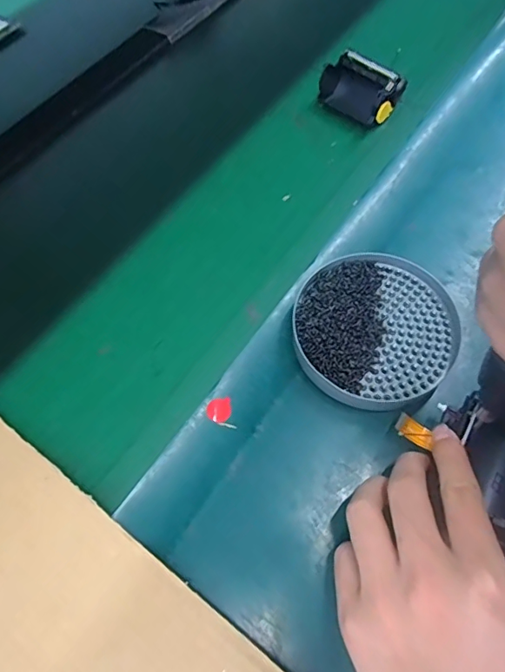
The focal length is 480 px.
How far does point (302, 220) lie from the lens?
1.357 feet

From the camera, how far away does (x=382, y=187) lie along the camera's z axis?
0.412m

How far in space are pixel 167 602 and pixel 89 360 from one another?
174 mm

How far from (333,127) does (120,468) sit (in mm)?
361

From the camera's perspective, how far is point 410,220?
1.303 ft

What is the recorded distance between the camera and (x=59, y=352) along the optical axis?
1.211ft

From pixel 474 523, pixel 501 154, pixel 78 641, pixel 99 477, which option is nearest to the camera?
pixel 474 523

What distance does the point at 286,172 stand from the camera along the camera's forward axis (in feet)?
1.459

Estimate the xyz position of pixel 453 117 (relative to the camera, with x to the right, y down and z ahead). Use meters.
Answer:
(0.188, -0.205, 0.445)

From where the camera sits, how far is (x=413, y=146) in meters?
0.431

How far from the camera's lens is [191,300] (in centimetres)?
38.4

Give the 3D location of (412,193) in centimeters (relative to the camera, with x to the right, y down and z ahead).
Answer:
(13.7, -12.3, 40.9)

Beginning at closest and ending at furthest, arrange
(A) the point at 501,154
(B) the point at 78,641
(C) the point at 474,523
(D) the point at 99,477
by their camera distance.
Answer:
1. (C) the point at 474,523
2. (B) the point at 78,641
3. (D) the point at 99,477
4. (A) the point at 501,154

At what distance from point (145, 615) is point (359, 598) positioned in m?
0.119

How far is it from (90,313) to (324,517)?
0.231m

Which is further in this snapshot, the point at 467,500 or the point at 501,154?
the point at 501,154

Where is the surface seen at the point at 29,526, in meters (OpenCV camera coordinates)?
(-0.136, 0.116, 0.301)

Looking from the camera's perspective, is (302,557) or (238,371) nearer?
(302,557)

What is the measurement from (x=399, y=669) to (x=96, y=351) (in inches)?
10.75

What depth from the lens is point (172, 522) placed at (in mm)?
299

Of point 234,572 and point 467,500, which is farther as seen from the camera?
point 234,572

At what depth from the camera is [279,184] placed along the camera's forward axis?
0.440 m

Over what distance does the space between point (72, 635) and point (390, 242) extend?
339mm
